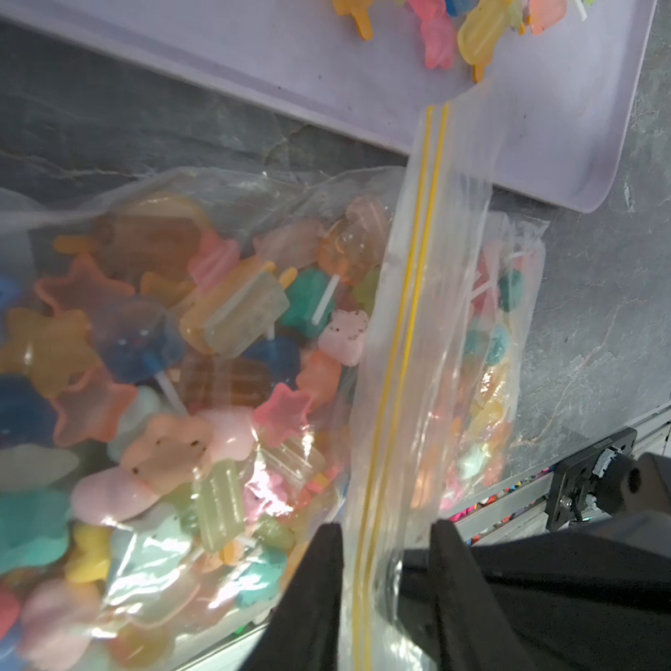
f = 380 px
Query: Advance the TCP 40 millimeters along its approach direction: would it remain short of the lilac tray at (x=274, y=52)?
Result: Yes.
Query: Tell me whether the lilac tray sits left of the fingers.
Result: Yes.
